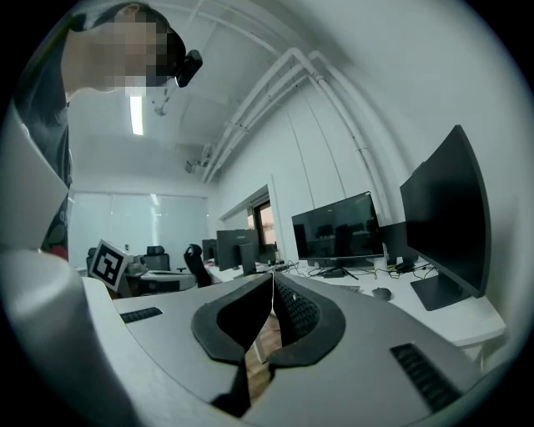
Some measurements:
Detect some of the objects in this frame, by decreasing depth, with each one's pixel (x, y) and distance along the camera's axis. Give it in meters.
black flat monitor: [209, 246], 1.890 m
black office chair: [192, 256], 1.370 m
black flat monitor: [229, 242], 1.033 m
black flat monitor: [348, 228], 0.690 m
white ceiling pipe: [377, 189], 0.689 m

